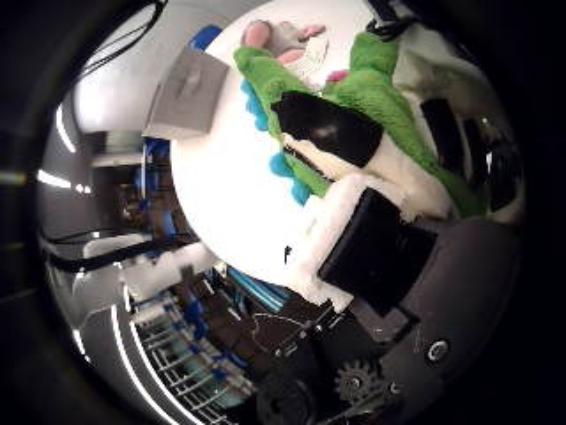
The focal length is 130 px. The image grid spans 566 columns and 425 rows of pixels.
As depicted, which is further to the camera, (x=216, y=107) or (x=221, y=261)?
(x=221, y=261)

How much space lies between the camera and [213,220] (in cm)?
33.9

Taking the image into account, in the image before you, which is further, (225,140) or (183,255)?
(183,255)

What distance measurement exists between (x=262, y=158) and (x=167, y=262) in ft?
1.204

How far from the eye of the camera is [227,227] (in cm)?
30.7

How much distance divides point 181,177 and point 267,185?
43.3 cm

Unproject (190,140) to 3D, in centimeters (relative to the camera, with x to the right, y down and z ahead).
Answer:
(-32.5, -24.3, 38.2)

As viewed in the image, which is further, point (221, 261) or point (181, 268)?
point (221, 261)

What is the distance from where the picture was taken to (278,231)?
0.227 metres

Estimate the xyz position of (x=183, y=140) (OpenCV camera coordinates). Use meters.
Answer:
(-0.395, -0.273, 0.418)

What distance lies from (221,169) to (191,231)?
0.461 m

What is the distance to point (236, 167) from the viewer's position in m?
0.267

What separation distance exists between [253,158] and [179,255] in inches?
13.38

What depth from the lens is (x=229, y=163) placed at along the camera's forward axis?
278 millimetres

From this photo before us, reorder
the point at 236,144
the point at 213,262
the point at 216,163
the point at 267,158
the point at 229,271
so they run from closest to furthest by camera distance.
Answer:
the point at 267,158 < the point at 236,144 < the point at 216,163 < the point at 213,262 < the point at 229,271

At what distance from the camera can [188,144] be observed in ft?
1.282

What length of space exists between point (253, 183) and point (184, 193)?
363mm

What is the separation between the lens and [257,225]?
0.252 metres

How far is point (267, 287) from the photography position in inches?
13.93

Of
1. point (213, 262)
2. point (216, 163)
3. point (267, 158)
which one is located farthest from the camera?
point (213, 262)

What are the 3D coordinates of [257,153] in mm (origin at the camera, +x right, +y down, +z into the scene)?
(-44, -103, 233)

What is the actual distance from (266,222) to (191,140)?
1.331 feet

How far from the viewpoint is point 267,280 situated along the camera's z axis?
25.5 centimetres
